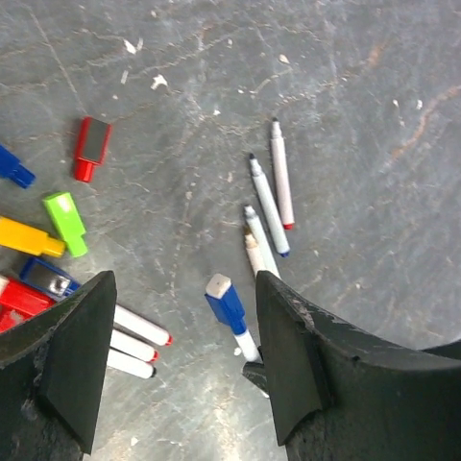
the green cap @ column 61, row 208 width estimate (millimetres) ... 13
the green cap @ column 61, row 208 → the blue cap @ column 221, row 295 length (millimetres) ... 93
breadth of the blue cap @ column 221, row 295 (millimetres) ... 16
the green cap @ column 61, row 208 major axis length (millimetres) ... 36
